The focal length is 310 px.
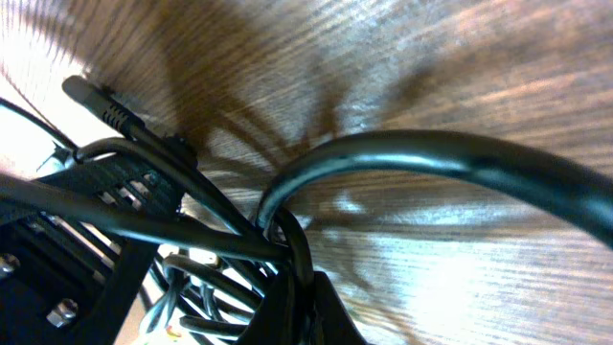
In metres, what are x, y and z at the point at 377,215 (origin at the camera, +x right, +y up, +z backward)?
(0.022, -0.013, -0.091)

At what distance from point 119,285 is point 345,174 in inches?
2.98

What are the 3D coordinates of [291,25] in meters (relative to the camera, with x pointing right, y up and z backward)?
(-0.002, 0.030, -0.064)

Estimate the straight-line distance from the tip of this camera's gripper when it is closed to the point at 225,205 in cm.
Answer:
3.6

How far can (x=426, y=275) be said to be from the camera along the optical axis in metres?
0.097

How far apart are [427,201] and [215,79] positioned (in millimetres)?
66

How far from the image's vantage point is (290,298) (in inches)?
2.87

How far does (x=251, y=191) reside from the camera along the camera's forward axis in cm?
11.9

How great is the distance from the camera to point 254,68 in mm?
78

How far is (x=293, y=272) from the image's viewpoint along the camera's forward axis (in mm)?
88

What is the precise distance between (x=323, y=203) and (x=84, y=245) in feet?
0.248

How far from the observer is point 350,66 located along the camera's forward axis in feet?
0.210

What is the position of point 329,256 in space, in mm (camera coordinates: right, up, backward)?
(10, -33, -122)

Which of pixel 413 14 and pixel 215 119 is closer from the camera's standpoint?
pixel 413 14

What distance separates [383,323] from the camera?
13.8 centimetres

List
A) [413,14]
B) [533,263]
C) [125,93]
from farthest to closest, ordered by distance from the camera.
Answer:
[125,93] → [533,263] → [413,14]

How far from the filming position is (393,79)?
6.1 cm

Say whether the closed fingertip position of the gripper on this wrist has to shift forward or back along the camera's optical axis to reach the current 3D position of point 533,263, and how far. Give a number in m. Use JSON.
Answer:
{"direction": "back", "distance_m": 0.022}

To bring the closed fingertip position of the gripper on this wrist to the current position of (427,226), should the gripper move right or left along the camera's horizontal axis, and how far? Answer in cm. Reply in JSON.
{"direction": "right", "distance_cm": 3.3}

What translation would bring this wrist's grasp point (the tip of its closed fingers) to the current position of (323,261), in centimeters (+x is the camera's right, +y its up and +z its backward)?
(0.8, -0.2, -3.3)

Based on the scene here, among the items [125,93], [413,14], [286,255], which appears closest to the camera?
[413,14]

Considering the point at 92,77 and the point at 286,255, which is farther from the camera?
the point at 92,77

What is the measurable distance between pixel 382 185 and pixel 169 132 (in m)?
0.087

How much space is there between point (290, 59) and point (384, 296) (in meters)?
0.096

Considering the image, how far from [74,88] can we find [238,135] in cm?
6.9

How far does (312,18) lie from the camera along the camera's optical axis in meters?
0.061

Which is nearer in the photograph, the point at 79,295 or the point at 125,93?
the point at 79,295
